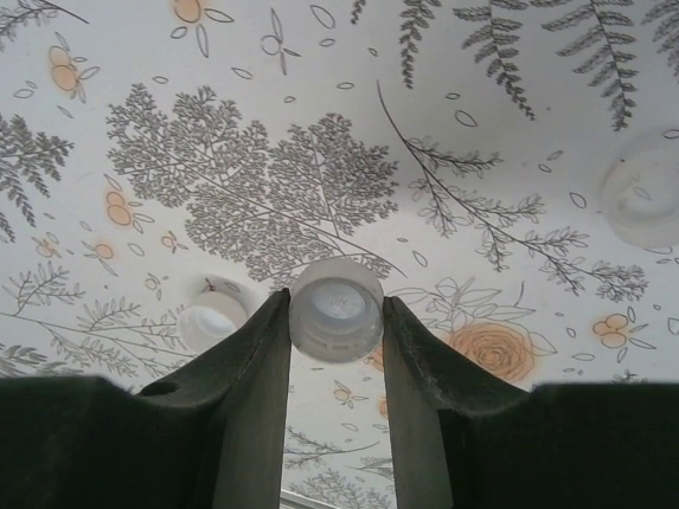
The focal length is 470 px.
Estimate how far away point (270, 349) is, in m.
0.10
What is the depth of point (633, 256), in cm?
17.6
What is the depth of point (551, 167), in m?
0.17
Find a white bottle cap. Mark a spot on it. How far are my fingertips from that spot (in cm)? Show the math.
Where the fingertips would meet: at (338, 303), depth ~ 14.9 cm
White bottle cap: at (337, 295), depth ~ 14.3 cm
Forward = object depth - fingertip depth = 14.3 - 14.9 = -0.6 cm
Right of the fingertips ~ 0.0 cm
Down from the fingertips ~ -0.3 cm
Total distance = sqrt(forward**2 + right**2 + down**2) = sqrt((-0.6)**2 + 0.0**2 + (-0.3)**2) = 0.7 cm
